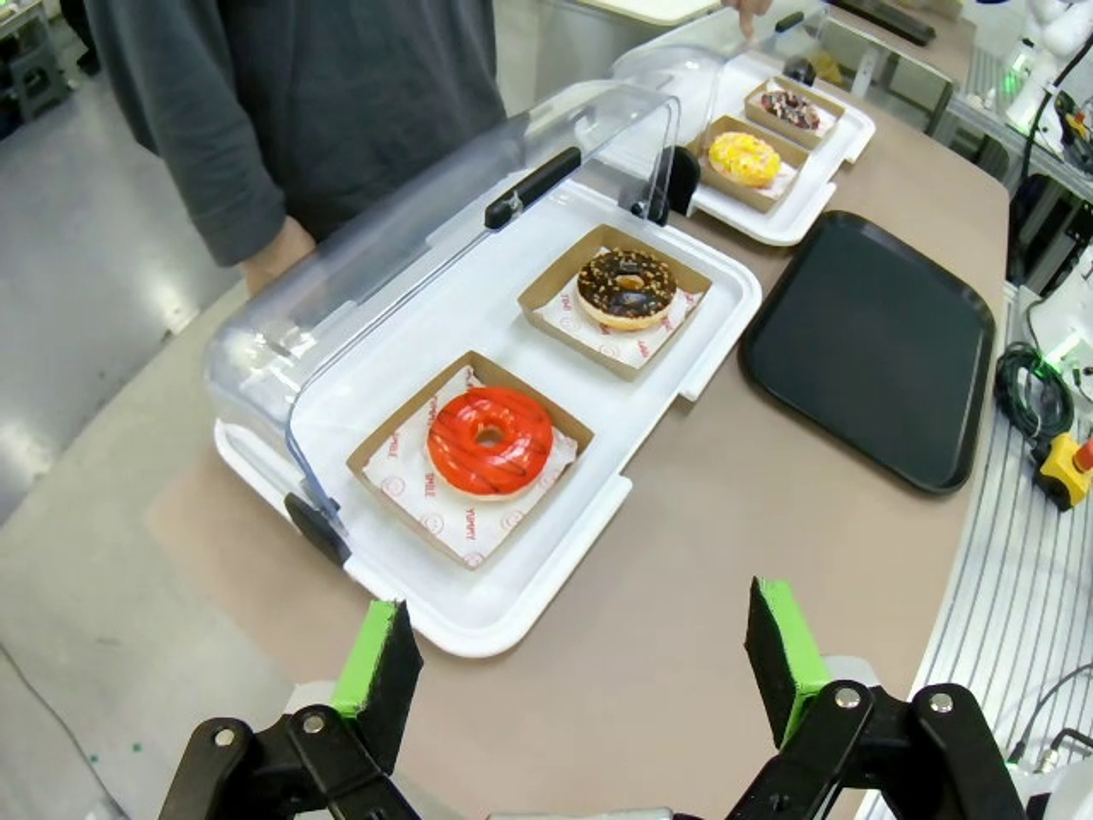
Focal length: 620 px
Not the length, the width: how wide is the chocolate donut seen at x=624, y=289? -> 9.3 cm.
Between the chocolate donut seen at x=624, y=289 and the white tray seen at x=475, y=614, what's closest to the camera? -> The white tray.
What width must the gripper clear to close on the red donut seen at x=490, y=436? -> 9.0 cm.
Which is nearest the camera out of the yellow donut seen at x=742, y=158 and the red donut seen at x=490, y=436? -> The red donut.
